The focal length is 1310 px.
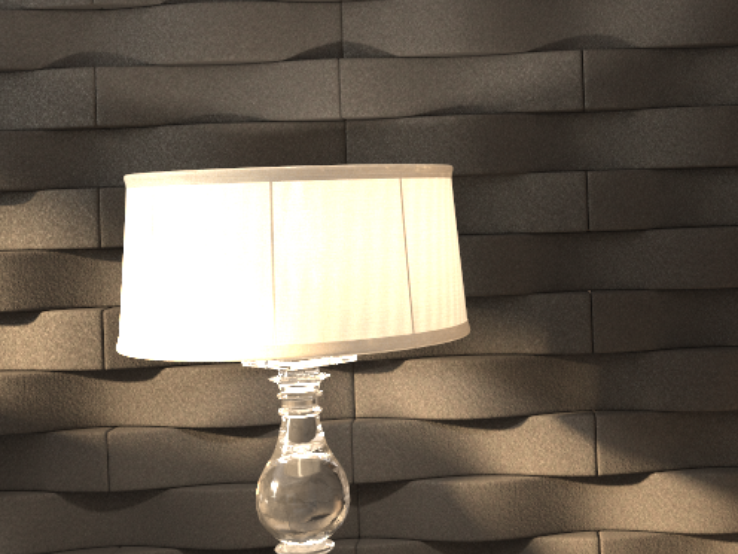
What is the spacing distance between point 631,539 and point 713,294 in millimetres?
423

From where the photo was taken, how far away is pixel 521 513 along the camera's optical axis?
2163 millimetres

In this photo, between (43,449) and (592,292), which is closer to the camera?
(592,292)

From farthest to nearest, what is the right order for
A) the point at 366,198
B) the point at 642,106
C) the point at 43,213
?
the point at 43,213
the point at 642,106
the point at 366,198

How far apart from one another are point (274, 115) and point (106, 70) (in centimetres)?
28

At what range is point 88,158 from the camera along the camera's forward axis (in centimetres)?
225

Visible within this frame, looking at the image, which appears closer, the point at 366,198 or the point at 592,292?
the point at 366,198

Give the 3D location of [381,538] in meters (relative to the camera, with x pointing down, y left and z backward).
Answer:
(0.43, -0.02, -2.23)

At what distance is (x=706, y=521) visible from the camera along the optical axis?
2.11 m

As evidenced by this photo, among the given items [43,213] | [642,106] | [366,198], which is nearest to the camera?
[366,198]

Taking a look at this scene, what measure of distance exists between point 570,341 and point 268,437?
20.7 inches

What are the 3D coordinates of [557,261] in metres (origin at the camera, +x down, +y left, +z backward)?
(-0.03, -0.31, -2.15)

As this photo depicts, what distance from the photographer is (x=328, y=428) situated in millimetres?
2188

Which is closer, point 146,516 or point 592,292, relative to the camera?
point 592,292

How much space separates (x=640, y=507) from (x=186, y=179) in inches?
39.2

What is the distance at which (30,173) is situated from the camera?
2237mm

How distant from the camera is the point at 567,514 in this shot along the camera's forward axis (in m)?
2.18

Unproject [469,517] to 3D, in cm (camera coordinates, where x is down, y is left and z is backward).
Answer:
(39, -17, -216)

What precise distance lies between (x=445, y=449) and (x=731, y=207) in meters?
0.62

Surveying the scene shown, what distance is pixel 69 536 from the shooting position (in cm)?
228

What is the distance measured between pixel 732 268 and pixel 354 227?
78 cm

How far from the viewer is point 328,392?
2220mm

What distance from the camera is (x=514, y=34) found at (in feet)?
6.96
